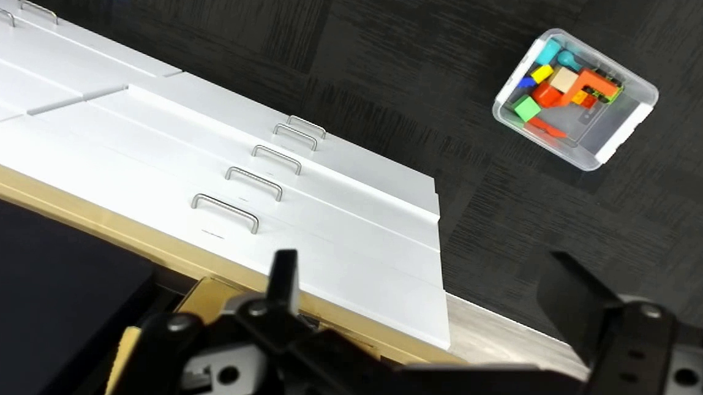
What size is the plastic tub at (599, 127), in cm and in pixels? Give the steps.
Real size: about 34.7 cm
Edge pixels: (517, 67), (629, 135)
Size in the image = sqrt((629 - 517)^2 + (135 - 67)^2) = 131 px
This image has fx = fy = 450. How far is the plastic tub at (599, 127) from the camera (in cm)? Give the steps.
Depth = focal length * real size / size in the image = 450 * 34.7 / 131 = 119.2 cm
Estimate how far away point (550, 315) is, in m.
0.153
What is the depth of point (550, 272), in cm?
15.4
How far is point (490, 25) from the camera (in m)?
1.236
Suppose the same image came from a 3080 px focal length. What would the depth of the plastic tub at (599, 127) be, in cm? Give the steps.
Depth = focal length * real size / size in the image = 3080 * 34.7 / 131 = 815.8 cm
